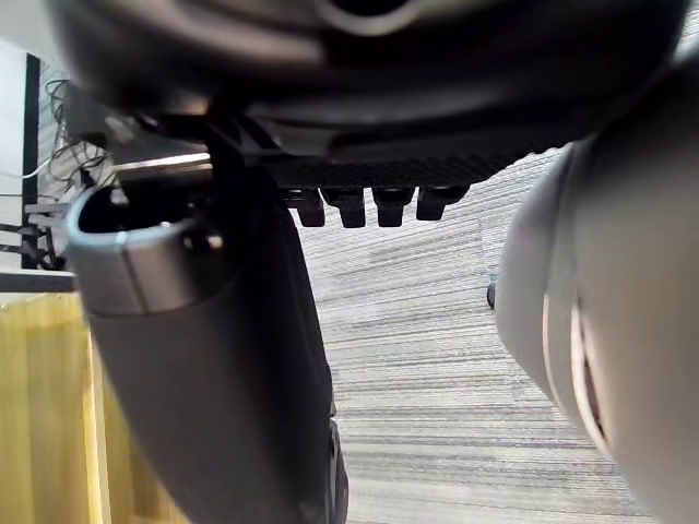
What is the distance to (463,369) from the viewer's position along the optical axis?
1.717 feet

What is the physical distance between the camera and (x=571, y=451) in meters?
0.459

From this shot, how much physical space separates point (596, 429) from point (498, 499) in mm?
546

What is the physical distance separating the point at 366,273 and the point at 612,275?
539 millimetres

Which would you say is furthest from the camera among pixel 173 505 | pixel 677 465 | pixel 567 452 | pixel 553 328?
pixel 173 505

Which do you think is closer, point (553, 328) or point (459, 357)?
point (553, 328)

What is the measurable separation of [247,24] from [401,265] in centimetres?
54.6

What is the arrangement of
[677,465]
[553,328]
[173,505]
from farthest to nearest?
[173,505] > [553,328] > [677,465]

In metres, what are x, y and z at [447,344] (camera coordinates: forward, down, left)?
(0.536, 0.131, -0.145)

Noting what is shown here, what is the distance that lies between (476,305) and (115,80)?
1.752 ft

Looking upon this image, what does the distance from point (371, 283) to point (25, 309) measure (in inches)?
20.34

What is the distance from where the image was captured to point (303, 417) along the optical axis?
0.198 feet

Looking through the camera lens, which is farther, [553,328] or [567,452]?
[567,452]

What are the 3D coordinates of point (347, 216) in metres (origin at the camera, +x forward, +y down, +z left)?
(0.128, -0.019, 0.004)

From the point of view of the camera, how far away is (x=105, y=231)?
1.76 inches

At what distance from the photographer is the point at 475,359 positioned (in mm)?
517

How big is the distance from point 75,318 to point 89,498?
268 mm

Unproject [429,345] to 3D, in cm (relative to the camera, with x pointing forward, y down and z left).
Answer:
(54.7, 13.5, -11.9)

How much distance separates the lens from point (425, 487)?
1.770 ft

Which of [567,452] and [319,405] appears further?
[567,452]

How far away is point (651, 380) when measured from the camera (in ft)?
0.201

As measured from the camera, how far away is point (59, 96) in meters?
1.086

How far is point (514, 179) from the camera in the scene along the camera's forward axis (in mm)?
507
